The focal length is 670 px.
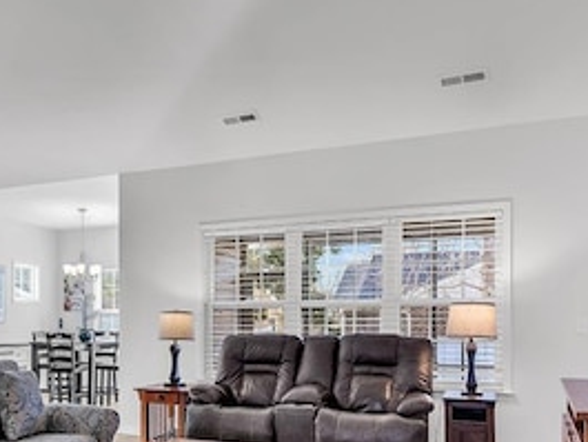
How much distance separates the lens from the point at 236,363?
18.2 feet

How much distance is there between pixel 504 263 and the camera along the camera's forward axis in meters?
5.46

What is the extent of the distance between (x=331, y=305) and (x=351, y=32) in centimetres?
238

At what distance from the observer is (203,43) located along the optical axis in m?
4.68

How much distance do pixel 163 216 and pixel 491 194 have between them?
2934mm

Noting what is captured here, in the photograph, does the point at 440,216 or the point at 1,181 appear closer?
the point at 440,216

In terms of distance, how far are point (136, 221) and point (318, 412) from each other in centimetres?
280

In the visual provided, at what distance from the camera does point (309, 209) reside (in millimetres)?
6036

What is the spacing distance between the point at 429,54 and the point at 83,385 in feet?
20.4

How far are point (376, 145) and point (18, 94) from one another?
9.71 ft

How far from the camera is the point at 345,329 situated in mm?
5885

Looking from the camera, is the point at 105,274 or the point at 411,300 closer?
the point at 411,300

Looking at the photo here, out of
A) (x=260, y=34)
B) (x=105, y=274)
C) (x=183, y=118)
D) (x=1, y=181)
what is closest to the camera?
(x=260, y=34)

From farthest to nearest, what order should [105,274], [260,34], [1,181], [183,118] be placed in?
1. [105,274]
2. [1,181]
3. [183,118]
4. [260,34]

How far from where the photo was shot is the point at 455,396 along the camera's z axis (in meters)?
4.98

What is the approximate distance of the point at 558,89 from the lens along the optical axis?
198 inches

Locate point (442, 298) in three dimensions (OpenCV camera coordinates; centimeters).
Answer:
(117, 66, 563)

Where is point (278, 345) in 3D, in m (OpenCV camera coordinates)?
(-0.14, 1.05, 5.52)

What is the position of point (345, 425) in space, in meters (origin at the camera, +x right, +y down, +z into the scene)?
(0.35, 1.47, 4.72)

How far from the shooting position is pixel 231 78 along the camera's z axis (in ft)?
16.5

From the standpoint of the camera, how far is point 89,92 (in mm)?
5230

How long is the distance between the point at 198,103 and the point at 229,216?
128 centimetres

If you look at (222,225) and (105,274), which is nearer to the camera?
(222,225)
